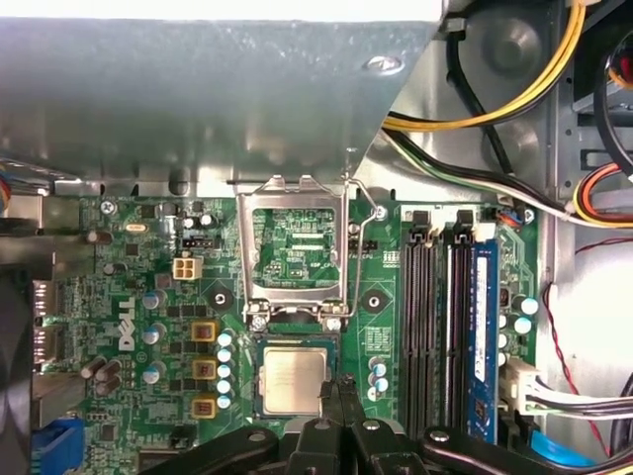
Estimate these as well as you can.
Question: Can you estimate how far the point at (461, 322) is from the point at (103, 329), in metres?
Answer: 0.175

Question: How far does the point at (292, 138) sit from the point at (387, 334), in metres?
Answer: 0.119

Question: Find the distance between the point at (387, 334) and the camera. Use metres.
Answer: 0.193

